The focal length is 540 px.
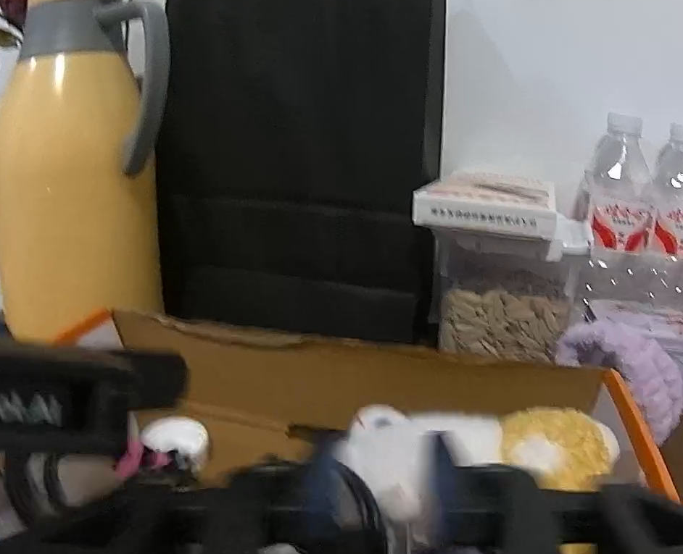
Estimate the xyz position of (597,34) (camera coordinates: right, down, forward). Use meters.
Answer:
(0.235, -0.234, 0.430)

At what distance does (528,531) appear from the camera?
0.07m

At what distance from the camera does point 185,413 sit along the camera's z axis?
35.3 centimetres

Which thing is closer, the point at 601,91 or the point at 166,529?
the point at 166,529

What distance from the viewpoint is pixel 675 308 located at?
42.5 cm

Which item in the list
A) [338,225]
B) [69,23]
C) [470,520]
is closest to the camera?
[470,520]

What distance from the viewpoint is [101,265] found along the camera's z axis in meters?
0.37

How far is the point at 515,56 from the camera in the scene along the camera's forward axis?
0.46 meters

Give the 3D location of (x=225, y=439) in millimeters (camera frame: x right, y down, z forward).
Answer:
(-76, 103, 330)

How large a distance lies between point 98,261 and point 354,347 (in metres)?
0.20

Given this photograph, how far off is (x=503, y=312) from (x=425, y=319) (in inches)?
2.88

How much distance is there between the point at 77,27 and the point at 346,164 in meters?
0.24

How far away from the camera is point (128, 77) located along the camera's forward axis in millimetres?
370

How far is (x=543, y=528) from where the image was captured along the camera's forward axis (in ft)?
0.23

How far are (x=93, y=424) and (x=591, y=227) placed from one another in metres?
0.43

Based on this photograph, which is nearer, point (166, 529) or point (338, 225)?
point (166, 529)

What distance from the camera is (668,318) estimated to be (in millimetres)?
392

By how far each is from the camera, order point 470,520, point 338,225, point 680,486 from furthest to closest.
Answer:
1. point 338,225
2. point 680,486
3. point 470,520

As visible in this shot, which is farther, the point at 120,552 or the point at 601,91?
the point at 601,91

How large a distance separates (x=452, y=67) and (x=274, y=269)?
25.3 centimetres

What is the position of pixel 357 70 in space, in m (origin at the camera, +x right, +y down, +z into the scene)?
(0.010, -0.161, 0.398)

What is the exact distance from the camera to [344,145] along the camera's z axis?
0.42 meters

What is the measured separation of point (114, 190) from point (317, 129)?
0.544 feet
